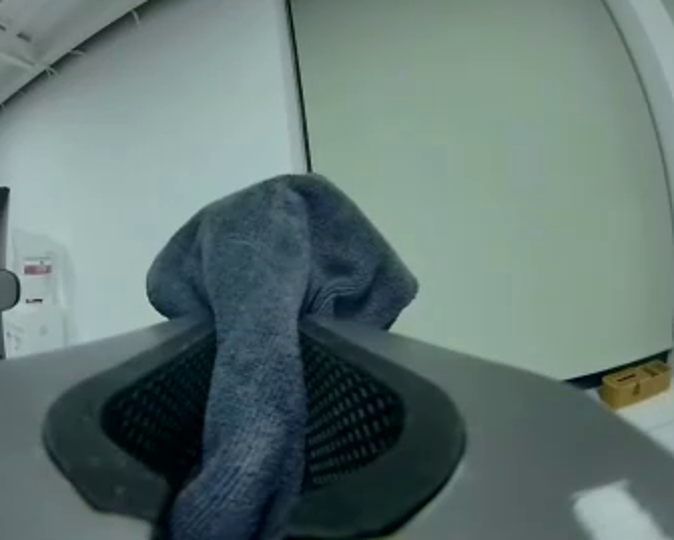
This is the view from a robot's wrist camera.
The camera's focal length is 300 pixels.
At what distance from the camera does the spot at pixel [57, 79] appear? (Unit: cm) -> About 130.1 cm from the camera.
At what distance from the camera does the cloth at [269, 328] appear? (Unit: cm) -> About 10.3 cm from the camera.
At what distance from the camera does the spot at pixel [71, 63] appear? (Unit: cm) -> About 125.6 cm from the camera.
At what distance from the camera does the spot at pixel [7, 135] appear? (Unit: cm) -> About 151.4 cm from the camera.
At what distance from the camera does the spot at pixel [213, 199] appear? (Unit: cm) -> About 115.1 cm from the camera.
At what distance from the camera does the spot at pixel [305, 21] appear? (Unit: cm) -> About 110.9 cm from the camera.
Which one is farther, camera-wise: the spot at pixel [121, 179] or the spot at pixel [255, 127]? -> Farther: the spot at pixel [121, 179]
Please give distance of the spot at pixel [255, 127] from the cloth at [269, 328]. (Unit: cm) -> They're about 116.8 cm apart.
